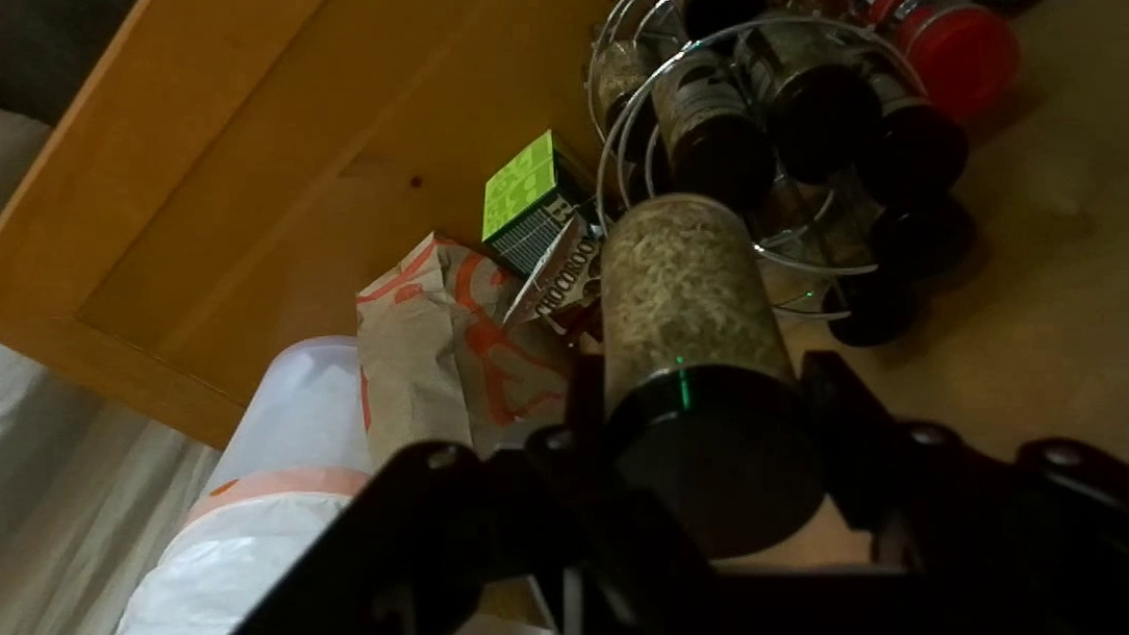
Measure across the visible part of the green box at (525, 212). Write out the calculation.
Physical size ≈ 9.0 cm
Endpoints: (485, 245), (581, 167)
Apparent size = sqrt((581 - 485)^2 + (245 - 167)^2) = 124 px
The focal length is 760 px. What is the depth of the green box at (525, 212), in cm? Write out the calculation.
Depth = focal length * physical size / apparent size = 760 * 9.0 / 124 = 55.2 cm
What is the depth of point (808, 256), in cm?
39.6
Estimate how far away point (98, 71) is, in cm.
55.5
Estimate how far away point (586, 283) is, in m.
0.518
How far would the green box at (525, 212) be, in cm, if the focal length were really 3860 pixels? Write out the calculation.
Depth = focal length * physical size / apparent size = 3860 * 9.0 / 124 = 280.2 cm
